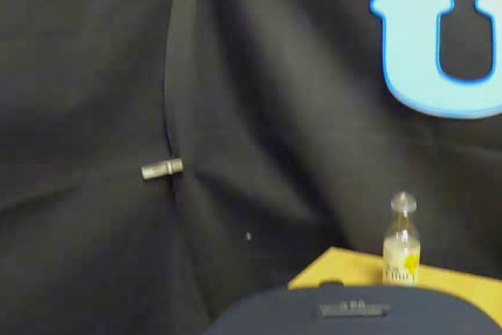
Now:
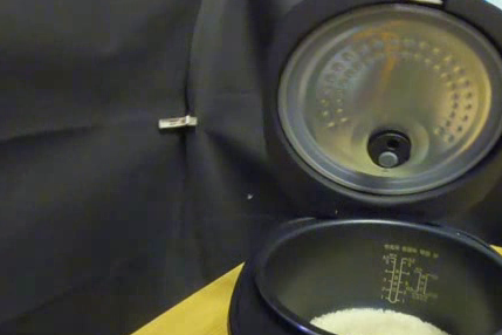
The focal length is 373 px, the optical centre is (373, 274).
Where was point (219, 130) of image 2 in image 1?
[207, 171]
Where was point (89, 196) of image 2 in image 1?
[82, 257]
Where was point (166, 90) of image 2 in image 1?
[145, 134]
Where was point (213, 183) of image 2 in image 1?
[208, 225]
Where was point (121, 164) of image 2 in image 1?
[109, 220]
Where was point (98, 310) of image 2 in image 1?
out of view
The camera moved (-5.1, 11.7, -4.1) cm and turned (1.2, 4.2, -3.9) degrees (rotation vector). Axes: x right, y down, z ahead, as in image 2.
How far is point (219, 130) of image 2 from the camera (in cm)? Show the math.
Match in image 1: (207, 171)
Lens distortion: too large to triangulate
Depth by eye ≈ 82.8 cm
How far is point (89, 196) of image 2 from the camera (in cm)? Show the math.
Match in image 1: (82, 257)
Lens distortion: too large to triangulate
Depth by eye ≈ 61.2 cm
